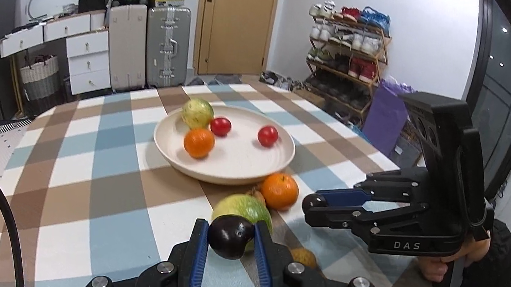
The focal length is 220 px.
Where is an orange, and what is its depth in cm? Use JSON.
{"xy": [200, 139], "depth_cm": 26.7}
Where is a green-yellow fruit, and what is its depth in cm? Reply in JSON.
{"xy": [196, 111], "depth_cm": 31.4}
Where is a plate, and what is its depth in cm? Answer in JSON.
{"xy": [237, 159], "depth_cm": 29.7}
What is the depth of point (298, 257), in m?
0.162
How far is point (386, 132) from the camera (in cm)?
120.0
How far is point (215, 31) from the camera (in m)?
1.998
